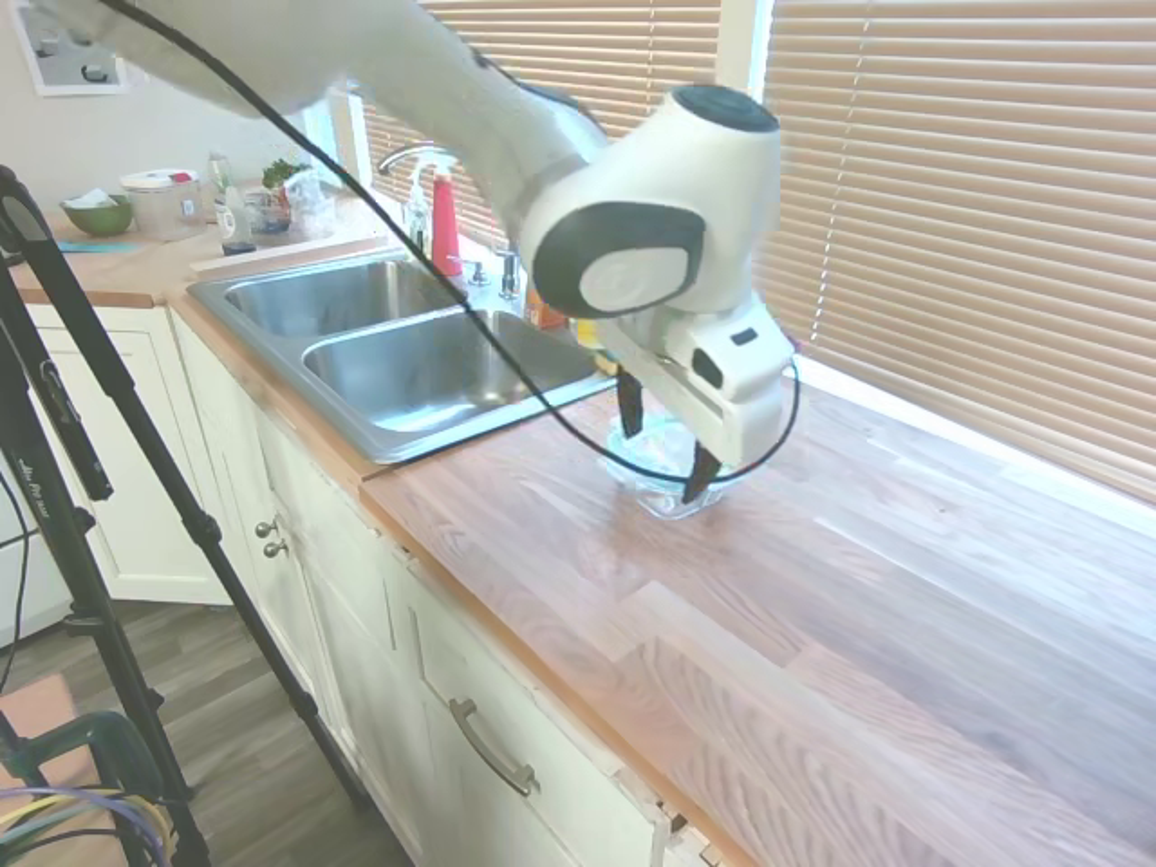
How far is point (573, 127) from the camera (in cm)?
46.0
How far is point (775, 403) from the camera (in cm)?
52.0
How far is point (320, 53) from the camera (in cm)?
29.7
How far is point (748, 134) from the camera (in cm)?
41.3
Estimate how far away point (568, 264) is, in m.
0.42
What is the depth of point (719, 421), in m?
0.54
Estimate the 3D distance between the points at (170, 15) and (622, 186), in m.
0.23
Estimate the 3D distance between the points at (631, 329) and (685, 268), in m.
0.16
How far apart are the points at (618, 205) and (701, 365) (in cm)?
14.4
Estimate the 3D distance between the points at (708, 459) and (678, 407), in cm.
5.2
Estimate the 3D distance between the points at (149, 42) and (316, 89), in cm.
6.5
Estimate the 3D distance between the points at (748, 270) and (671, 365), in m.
0.11
